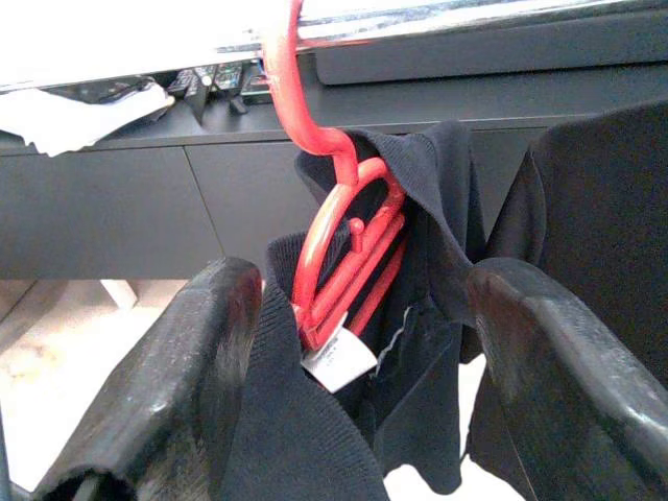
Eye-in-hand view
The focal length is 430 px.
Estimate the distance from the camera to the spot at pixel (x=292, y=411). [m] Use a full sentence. The photo places the spot at pixel (x=292, y=411) at a depth of 0.123 meters.
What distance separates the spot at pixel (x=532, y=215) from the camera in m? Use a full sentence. The camera depth at the spot at pixel (x=532, y=215) is 0.316 meters.
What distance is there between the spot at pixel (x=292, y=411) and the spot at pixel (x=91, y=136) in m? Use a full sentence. The spot at pixel (x=91, y=136) lies at a distance from the spot at pixel (x=292, y=411) of about 0.672 meters.
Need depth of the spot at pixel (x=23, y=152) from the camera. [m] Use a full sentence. From the lens, the spot at pixel (x=23, y=152) is about 0.673 meters away.
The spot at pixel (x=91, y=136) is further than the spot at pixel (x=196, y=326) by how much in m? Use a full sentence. The offset in depth of the spot at pixel (x=91, y=136) relative to the spot at pixel (x=196, y=326) is 0.575 meters.
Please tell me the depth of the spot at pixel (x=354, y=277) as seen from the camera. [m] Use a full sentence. The spot at pixel (x=354, y=277) lies at roughly 0.150 meters from the camera.
